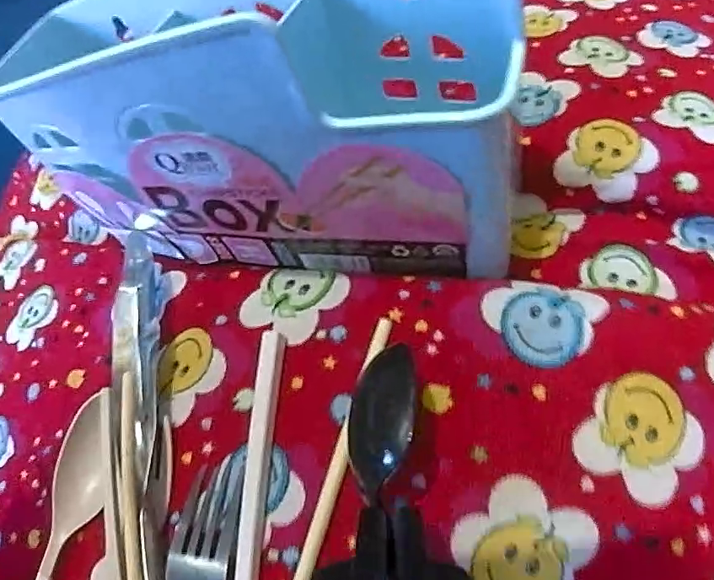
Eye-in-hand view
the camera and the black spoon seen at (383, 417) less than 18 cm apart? yes
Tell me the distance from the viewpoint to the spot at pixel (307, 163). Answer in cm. 14.4
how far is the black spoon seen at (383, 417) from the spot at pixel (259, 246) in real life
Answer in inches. 3.7
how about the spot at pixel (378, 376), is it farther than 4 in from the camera yes
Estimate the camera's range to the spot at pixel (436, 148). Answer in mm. 131
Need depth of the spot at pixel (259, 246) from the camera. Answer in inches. 7.6
